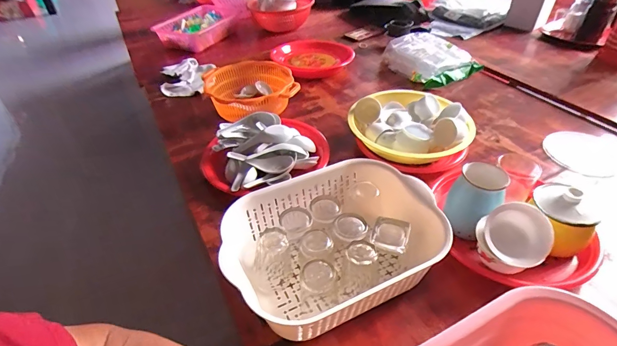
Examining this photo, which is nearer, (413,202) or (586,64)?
(413,202)

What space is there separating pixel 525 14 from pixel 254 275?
1.32 m

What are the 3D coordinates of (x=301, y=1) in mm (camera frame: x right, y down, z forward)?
(-27, -679, 1362)

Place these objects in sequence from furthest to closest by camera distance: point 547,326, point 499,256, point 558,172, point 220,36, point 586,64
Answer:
point 220,36 > point 586,64 > point 558,172 > point 499,256 > point 547,326

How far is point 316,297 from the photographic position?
0.49 m

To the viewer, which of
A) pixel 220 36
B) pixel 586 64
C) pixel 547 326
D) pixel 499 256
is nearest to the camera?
pixel 547 326

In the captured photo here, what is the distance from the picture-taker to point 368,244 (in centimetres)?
46.9

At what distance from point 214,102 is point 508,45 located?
3.332 ft

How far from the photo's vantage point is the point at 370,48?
1.22 metres

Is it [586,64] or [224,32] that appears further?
[224,32]

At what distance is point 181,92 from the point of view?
3.307 ft

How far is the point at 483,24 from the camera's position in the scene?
4.152 ft

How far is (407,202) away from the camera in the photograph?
53.4 cm

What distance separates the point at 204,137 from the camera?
83.9cm

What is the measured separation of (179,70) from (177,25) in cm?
38.2

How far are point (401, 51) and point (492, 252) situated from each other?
74.1 centimetres

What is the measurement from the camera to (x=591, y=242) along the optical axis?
1.688ft

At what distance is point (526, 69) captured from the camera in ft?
3.31

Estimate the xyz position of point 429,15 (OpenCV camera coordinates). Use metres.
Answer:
(0.488, -0.638, 1.393)

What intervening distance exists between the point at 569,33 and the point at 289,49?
0.95 meters

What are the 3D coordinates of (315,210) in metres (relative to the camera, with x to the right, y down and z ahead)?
(0.010, 0.058, 0.531)

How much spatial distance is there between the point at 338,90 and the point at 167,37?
707 mm

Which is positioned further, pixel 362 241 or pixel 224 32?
pixel 224 32
